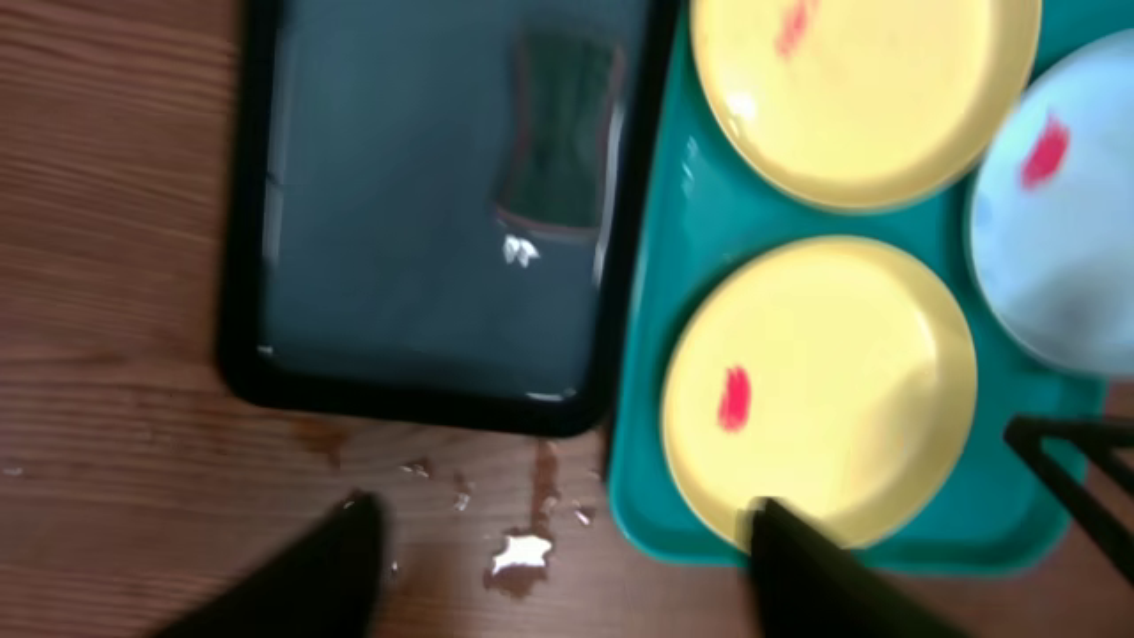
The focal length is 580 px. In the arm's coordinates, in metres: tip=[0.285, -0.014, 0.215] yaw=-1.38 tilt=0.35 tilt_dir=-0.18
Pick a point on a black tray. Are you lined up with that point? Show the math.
Black tray: pixel (270, 383)
Where the gripper would land: (514, 329)
Error right in the image ≈ -0.122 m
Error up in the image ≈ -0.025 m
Image right, in the arm's axes = (cos(yaw), sin(yaw)) = (cos(-1.38), sin(-1.38)) = (0.190, -0.982)
Image up, in the arm's axes = (-sin(yaw), cos(yaw)) = (0.982, 0.190)
Move = error right · image right + error up · image up = -0.122 · (0.190, -0.982) + (-0.025) · (0.982, 0.190) = (-0.048, 0.115) m
Goal = tip + move = (0.285, -0.014) + (-0.048, 0.115) = (0.237, 0.101) m
Distance to move = √((-0.048)² + 0.115²) = 0.125 m
Lined up (within 0.02 m)? 0.125 ≥ 0.02, so no
